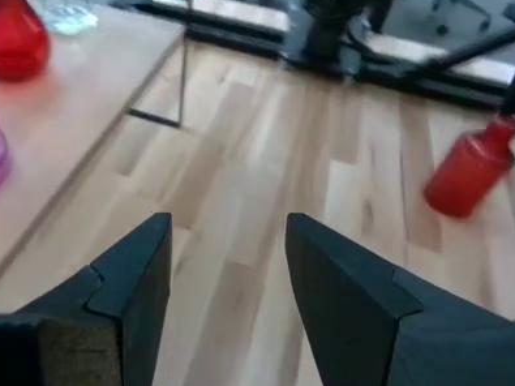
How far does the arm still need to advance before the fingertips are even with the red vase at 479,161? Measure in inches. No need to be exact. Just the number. 13
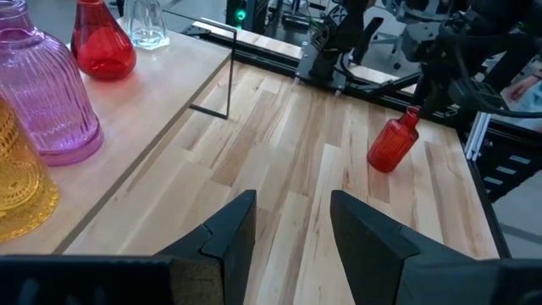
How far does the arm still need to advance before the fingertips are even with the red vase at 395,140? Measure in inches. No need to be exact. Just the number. 14
